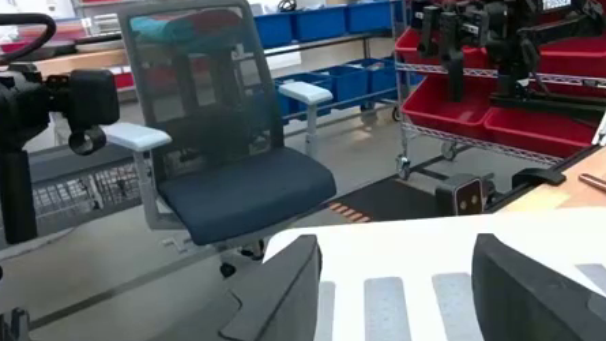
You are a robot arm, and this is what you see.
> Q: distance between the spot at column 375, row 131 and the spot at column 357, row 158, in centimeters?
~58.4 centimeters.
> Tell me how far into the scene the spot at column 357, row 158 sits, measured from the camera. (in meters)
~2.875 meters.
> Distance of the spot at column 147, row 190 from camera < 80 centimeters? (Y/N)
N.
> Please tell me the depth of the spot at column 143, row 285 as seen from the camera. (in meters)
~1.852 meters.
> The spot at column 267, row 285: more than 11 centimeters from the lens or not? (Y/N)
N.
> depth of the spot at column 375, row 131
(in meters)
~3.376 meters.
